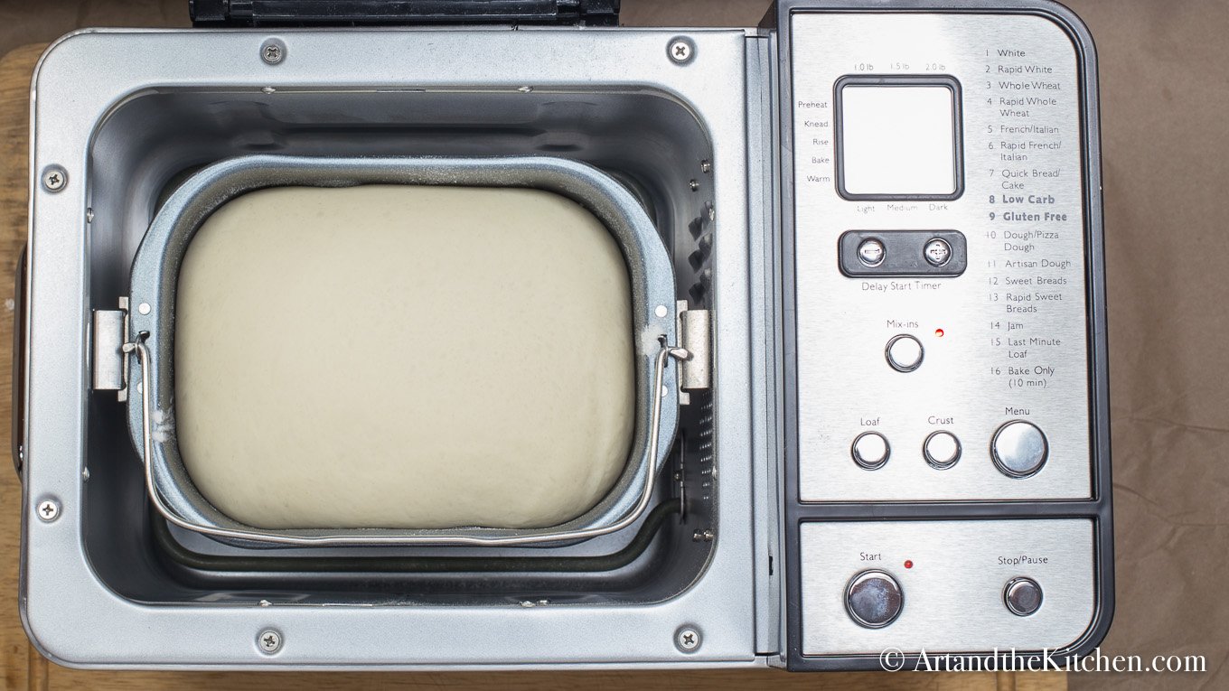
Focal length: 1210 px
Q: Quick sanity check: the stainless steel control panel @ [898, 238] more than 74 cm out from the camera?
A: No
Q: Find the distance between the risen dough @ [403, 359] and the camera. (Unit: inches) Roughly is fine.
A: 18 in
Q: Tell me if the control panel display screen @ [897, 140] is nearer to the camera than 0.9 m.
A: Yes
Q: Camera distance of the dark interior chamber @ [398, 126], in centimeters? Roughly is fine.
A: 50 cm
